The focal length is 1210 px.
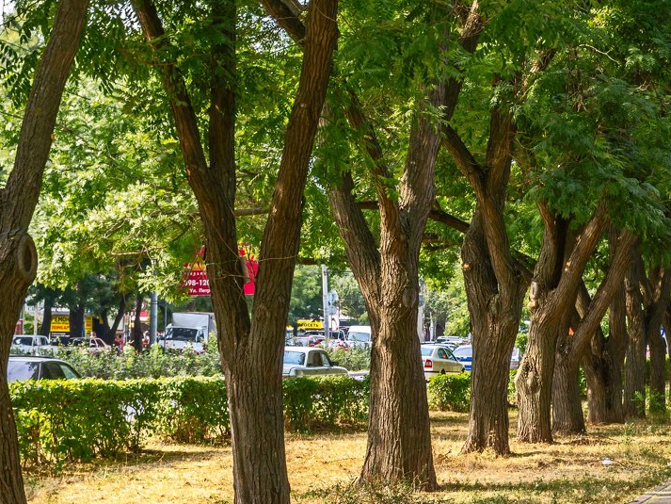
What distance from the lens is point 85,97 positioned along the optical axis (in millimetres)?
20752

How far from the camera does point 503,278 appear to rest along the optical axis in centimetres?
1698

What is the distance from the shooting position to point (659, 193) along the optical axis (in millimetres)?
14916

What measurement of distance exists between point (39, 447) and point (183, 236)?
4.38 m

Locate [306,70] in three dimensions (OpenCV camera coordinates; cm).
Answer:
(-23, -142, 961)

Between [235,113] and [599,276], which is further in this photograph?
[599,276]

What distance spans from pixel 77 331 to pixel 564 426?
4199 cm

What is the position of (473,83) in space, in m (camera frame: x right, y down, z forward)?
(1.77, -2.15, 15.50)

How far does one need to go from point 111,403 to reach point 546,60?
7701mm

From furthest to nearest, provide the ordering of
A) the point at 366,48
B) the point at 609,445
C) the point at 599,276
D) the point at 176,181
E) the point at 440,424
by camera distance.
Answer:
the point at 599,276 → the point at 440,424 → the point at 609,445 → the point at 176,181 → the point at 366,48

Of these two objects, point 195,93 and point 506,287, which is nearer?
point 195,93

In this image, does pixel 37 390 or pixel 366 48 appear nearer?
pixel 366 48

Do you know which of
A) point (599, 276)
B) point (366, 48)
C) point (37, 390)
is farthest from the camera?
point (599, 276)

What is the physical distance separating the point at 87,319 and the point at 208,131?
216ft

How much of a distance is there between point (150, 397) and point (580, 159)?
8.13 m

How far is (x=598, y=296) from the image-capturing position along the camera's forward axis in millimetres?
21154

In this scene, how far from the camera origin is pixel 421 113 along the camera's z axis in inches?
486

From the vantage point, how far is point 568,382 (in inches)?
843

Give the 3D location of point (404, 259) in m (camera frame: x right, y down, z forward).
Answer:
(0.76, 0.08, 13.37)

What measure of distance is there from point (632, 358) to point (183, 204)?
12.0 metres

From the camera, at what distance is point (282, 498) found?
1009 centimetres

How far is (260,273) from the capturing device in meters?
9.75

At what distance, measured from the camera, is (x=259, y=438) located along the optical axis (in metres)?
9.94
